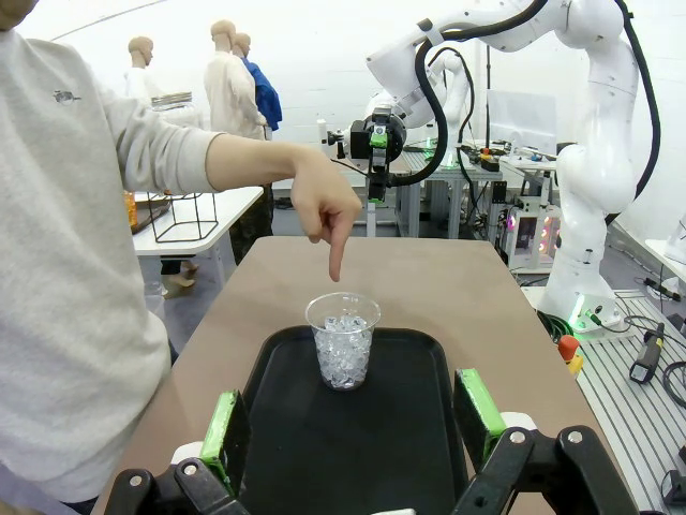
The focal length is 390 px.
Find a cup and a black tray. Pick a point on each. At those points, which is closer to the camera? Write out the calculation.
Cup: at (341, 319), depth ≈ 49.7 cm
Black tray: at (370, 450), depth ≈ 41.1 cm
Compare the depths: 41.1 < 49.7
Closer: black tray
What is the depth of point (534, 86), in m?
3.54
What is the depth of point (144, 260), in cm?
260.3
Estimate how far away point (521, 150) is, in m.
2.44
